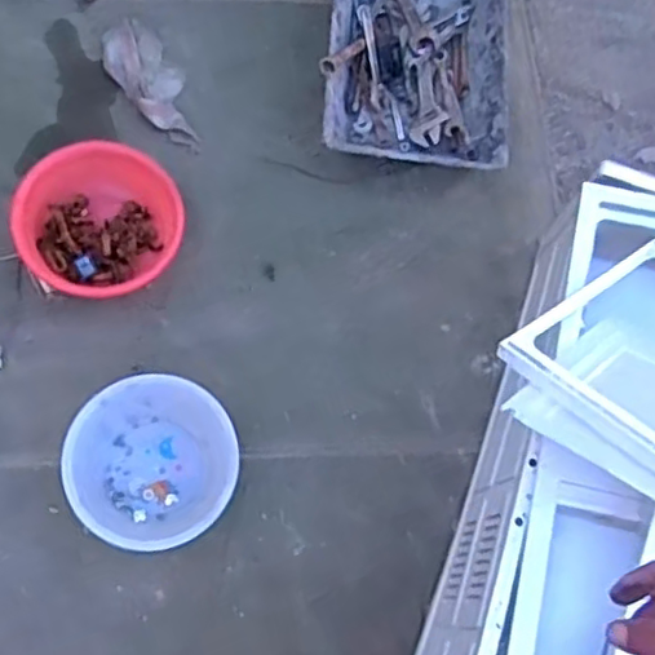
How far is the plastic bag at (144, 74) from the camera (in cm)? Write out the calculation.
Edge pixels: (103, 34), (197, 145)
True size ≈ 25.7 cm
Size in the image = √((197 − 103)² + (145 − 34)²) = 145 px
Focal length ≈ 810 px
Depth = focal length × true size ÷ size in the image = 810 × 25.7 ÷ 145 = 143.6 cm
